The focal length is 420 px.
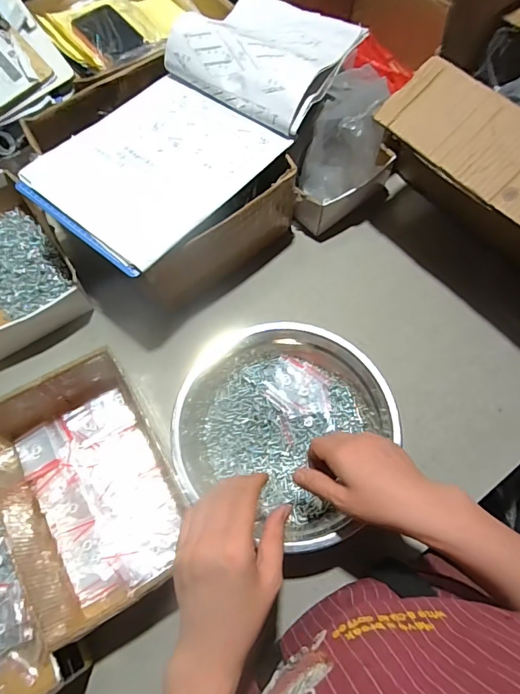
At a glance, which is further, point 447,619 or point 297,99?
point 297,99

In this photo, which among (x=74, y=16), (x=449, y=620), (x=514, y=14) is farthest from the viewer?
(x=74, y=16)

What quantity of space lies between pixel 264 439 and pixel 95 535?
0.715 ft

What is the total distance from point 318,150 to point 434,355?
34.8 cm

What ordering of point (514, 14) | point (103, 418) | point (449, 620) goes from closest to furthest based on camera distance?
point (449, 620) < point (103, 418) < point (514, 14)

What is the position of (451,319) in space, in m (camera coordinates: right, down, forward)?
(0.271, -0.039, 0.593)

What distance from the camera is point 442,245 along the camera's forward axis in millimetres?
664

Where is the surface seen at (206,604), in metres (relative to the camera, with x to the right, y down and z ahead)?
(-0.041, 0.196, 0.322)

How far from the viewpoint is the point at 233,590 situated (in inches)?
12.82

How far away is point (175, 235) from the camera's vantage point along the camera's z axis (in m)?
0.494

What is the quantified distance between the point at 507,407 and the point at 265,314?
344 millimetres

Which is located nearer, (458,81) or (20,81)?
(458,81)

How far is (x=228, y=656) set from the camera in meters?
0.310

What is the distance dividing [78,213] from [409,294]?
45.9 cm

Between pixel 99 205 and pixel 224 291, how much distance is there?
199 millimetres

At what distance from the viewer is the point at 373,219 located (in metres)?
0.705

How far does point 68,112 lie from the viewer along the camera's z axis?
2.016ft

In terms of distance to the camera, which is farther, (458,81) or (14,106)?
(14,106)

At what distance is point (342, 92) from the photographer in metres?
0.623

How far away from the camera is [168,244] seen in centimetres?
49.0

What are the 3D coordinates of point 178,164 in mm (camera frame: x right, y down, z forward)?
(-104, -235, 547)

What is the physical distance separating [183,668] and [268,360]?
330 millimetres

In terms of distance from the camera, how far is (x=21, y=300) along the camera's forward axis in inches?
23.45
